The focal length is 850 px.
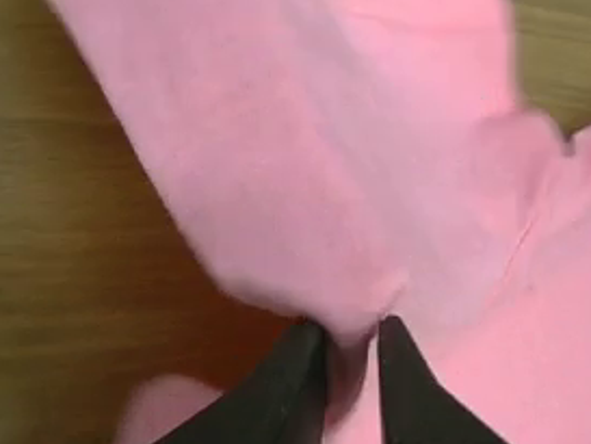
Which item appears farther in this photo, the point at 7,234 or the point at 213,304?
the point at 213,304

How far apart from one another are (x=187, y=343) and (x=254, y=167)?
0.227 feet

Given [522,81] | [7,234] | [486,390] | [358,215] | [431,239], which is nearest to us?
[358,215]

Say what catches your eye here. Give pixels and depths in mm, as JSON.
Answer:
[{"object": "shirt", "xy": [250, 92], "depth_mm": 178}]

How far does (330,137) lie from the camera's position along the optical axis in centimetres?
18.0

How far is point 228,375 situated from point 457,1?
132mm

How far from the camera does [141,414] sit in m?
0.218

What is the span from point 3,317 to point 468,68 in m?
0.149

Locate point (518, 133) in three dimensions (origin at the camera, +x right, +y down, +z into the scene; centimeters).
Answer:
(7.0, -2.8, 26.2)

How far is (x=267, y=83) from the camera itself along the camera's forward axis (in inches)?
7.05

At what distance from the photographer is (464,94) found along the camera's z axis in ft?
0.839

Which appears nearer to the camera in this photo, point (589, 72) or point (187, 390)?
point (187, 390)

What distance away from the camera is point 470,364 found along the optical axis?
0.836 ft

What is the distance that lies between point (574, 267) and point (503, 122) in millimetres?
55

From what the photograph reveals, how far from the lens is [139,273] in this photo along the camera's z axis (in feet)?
0.723

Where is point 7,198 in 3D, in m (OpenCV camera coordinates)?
(-0.067, -0.006, 0.206)

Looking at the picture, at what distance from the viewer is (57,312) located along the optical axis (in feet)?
0.690

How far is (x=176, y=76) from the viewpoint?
0.583 feet
